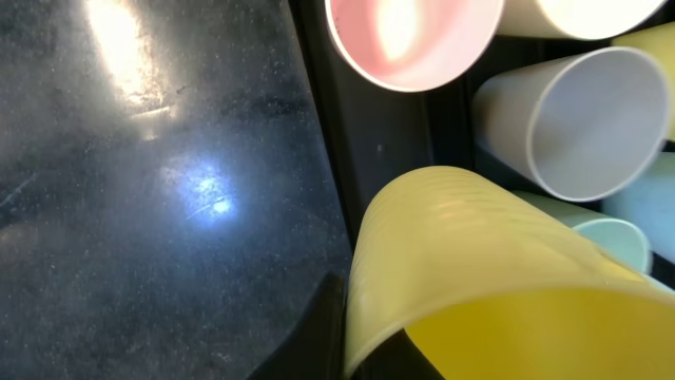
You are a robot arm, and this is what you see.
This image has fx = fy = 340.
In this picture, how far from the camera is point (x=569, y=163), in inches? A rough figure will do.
roughly 7in
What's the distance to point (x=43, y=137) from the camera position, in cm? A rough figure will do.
roughly 21cm
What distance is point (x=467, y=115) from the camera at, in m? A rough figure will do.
roughly 0.23m
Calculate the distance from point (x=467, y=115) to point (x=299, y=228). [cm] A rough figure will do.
roughly 14cm
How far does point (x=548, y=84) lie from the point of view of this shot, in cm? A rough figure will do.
roughly 15cm
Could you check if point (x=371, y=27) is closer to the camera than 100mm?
no
